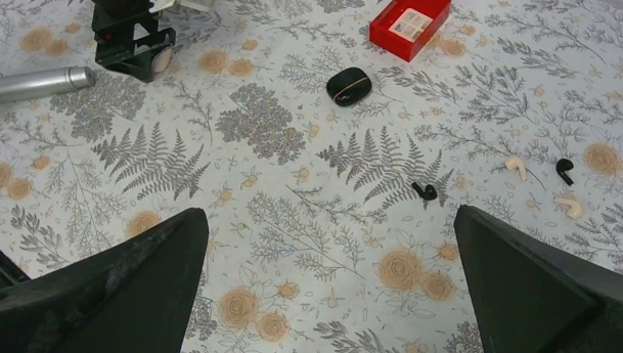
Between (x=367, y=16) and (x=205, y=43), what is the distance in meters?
0.229

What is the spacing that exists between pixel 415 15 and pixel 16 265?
57.7cm

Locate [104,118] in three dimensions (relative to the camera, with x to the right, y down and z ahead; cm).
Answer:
(-26.7, -7.6, 58.4)

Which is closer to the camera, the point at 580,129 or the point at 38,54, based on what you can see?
the point at 580,129

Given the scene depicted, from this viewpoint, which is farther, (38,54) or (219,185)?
(38,54)

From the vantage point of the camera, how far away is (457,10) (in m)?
0.591

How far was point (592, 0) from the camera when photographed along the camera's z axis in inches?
22.59

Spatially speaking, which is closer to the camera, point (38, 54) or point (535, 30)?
point (535, 30)

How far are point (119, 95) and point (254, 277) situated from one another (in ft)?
1.030

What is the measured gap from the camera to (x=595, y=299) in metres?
0.071

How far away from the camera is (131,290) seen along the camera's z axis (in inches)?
3.83

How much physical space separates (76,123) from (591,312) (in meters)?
0.631

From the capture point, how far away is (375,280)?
1.507ft

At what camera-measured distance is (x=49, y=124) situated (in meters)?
0.590

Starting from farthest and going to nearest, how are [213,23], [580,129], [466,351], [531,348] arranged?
[213,23], [580,129], [466,351], [531,348]

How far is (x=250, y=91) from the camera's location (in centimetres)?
57.5

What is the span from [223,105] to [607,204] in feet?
1.515

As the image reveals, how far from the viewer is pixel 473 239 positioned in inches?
5.14

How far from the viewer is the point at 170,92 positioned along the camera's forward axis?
0.589 metres

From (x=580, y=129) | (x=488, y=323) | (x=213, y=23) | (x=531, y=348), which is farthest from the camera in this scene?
(x=213, y=23)

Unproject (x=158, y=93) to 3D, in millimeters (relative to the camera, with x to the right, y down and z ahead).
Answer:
(-202, -110, 591)

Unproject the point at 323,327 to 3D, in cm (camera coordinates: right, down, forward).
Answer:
(1.3, 15.1, 44.7)

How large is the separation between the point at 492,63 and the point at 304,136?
0.850 ft
